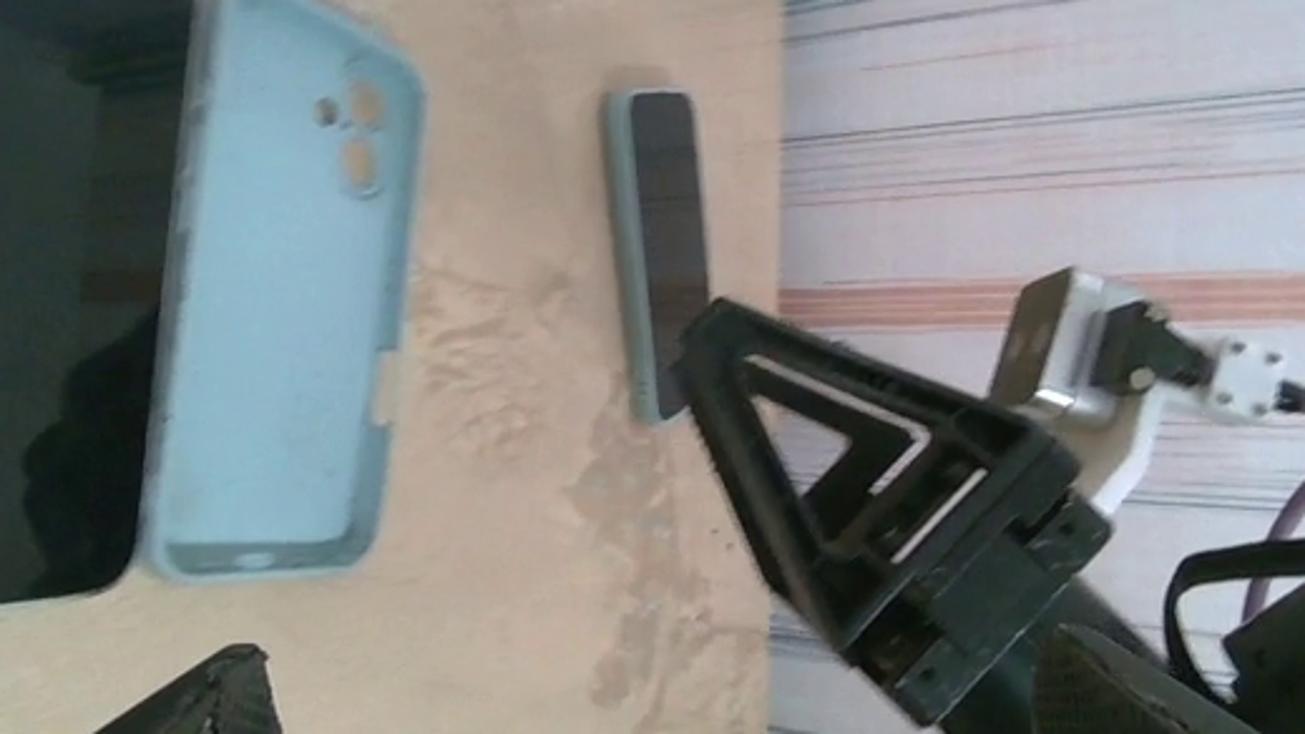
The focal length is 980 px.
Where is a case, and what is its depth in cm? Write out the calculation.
Location: (285, 277)
Edge pixels: (256, 573), (315, 1)
Apparent size = √((315 - 256)² + (573 - 1)²) = 575 px
True size ≈ 15.3 cm
Distance from the camera = focal length · true size / apparent size = 980 · 15.3 / 575 = 26.1 cm
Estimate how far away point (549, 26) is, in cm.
37.9
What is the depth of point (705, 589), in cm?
51.3
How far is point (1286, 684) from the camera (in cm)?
22.9
